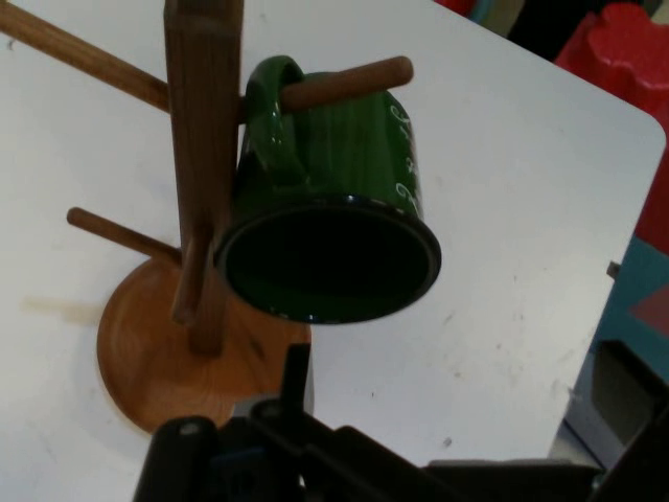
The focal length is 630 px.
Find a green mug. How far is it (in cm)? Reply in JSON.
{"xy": [328, 245], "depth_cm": 29.6}
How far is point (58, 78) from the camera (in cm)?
55.5
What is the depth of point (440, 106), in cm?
61.0
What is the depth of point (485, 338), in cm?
50.5
